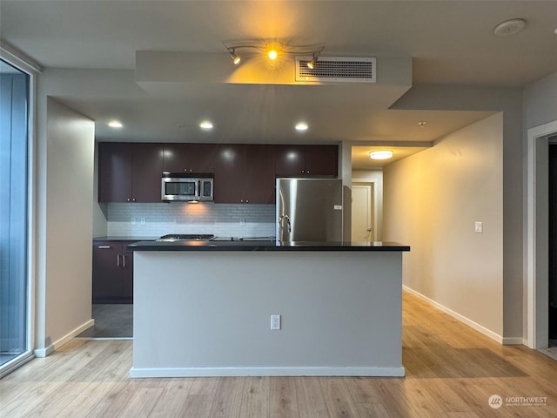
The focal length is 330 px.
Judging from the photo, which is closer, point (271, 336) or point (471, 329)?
point (271, 336)

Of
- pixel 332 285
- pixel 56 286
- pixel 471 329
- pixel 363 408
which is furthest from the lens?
pixel 471 329

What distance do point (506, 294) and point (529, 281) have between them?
24 cm

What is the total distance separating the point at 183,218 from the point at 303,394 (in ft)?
11.4

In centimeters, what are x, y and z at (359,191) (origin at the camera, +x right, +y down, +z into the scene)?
(161, -35, 649)

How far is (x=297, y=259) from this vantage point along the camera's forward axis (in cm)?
244

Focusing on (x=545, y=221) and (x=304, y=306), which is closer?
(x=304, y=306)

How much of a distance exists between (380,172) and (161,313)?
5.11 m

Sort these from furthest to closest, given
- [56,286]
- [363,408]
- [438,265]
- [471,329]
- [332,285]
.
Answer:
[438,265], [471,329], [56,286], [332,285], [363,408]

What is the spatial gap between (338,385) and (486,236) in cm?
224

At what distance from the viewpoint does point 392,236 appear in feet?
18.9

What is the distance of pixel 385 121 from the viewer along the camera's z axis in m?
3.44

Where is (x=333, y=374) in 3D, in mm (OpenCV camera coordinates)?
(411, 1233, 2438)

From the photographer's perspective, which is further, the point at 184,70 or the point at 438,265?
the point at 438,265

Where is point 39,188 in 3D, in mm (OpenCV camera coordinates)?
(-2050, -176, 2812)

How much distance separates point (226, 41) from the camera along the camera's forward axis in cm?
231

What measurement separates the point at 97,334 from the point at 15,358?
29.9 inches

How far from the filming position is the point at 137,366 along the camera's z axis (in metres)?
2.42

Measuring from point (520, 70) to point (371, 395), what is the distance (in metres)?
2.89

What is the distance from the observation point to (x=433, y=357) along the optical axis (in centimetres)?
280

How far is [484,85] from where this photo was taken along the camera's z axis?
123 inches

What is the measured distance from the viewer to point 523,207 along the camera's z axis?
315 cm

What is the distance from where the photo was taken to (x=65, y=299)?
310 centimetres
